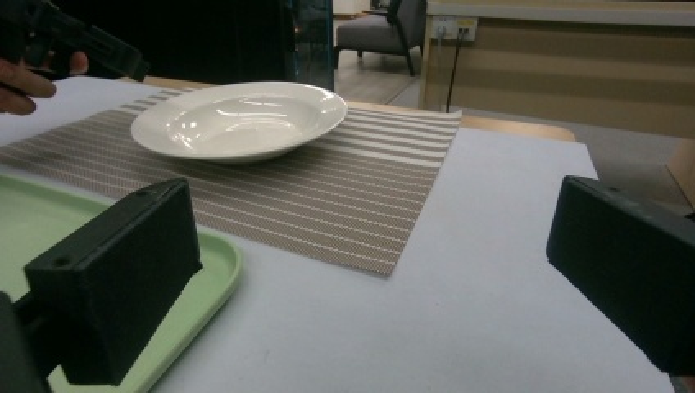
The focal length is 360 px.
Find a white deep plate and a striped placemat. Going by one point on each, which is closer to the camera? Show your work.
White deep plate: at (238, 123), depth ≈ 41.3 cm
Striped placemat: at (327, 202), depth ≈ 28.9 cm
Depths: 28.9 < 41.3
Closer: striped placemat
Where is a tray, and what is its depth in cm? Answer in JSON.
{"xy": [45, 208], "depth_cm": 27.7}
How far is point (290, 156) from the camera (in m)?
0.36
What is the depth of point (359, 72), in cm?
343.7
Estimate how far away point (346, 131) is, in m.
0.41
